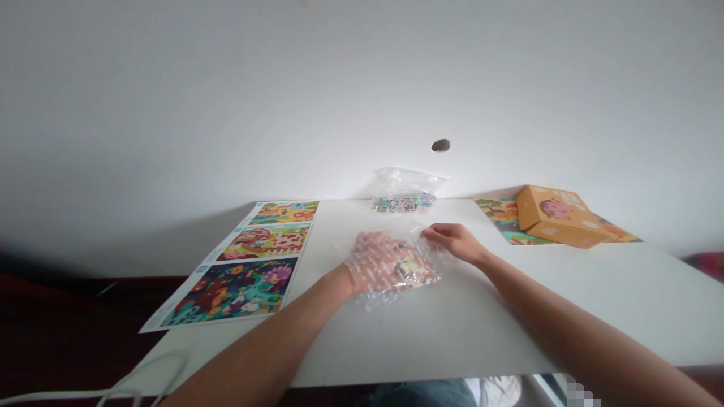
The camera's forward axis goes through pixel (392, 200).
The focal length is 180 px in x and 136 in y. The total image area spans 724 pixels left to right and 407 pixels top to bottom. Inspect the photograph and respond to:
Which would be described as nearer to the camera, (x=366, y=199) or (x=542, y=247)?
(x=542, y=247)

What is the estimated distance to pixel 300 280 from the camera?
11.92 inches

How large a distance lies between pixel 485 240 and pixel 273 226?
19.59 inches

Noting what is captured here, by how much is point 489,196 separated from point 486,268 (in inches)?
14.54

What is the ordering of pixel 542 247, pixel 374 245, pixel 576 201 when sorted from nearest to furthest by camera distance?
pixel 374 245
pixel 542 247
pixel 576 201

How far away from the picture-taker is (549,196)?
463 mm

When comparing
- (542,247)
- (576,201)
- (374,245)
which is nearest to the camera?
(374,245)

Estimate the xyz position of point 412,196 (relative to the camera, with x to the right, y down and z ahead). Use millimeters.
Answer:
(57, -15, 505)

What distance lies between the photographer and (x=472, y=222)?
450mm

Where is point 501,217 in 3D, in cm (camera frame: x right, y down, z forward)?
(28.9, 6.0, 46.8)

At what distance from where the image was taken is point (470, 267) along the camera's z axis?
31.0 centimetres

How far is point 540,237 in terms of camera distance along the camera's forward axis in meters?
0.398

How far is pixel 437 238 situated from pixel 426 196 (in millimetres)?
226

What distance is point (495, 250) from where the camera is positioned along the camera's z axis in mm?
375

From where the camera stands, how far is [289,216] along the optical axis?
0.462 meters

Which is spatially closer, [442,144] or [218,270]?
[218,270]

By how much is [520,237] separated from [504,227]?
4.3 cm

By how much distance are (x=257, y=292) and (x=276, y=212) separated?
0.266m

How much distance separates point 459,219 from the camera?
458 millimetres

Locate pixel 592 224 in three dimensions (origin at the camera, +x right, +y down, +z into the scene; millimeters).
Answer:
(416, 65, 364)

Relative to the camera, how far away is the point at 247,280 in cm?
30.3

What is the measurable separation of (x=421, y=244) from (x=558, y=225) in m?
0.300
